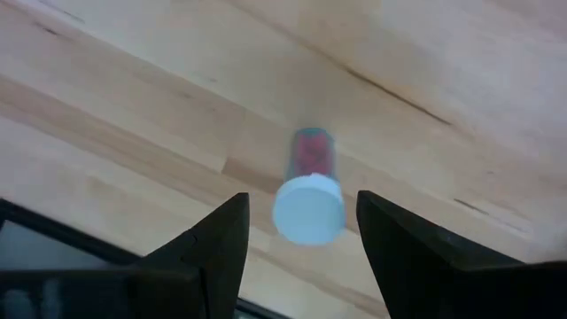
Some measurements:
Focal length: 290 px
camera range to the white cap	10 centimeters.
